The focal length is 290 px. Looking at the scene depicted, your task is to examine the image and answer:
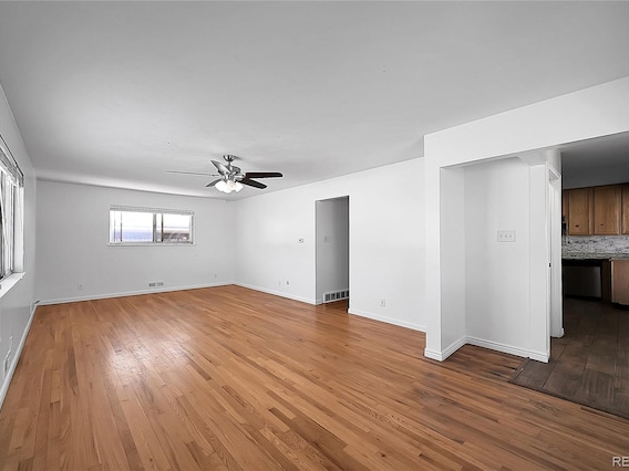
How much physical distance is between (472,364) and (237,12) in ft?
11.4

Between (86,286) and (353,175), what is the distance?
239 inches

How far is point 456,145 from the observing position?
9.58 feet

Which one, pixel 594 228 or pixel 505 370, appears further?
pixel 594 228

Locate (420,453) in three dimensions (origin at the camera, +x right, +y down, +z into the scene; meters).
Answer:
(0.64, 1.31, 1.72)

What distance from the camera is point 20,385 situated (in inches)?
108

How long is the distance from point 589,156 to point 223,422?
5.58 metres

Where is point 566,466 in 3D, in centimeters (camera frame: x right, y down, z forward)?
(143, 130, 157)

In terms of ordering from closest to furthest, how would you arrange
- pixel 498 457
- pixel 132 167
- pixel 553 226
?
pixel 498 457 < pixel 553 226 < pixel 132 167

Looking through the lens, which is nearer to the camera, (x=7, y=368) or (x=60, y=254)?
(x=7, y=368)

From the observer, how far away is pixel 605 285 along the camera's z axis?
17.8 feet

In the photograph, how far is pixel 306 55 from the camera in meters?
1.85

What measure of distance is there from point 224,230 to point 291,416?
6.89 metres

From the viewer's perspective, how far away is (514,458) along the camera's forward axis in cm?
165

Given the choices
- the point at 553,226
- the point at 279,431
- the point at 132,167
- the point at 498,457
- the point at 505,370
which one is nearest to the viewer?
the point at 498,457

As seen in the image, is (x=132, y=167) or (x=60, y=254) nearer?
(x=132, y=167)

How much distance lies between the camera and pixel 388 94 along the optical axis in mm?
2329

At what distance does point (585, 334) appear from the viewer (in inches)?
144

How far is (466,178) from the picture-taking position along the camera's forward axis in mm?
3536

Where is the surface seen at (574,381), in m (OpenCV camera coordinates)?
(2.31, 1.30, 2.46)

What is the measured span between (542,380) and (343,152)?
3256 millimetres

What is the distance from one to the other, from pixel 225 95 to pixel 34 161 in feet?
13.3

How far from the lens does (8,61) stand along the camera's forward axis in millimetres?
2001
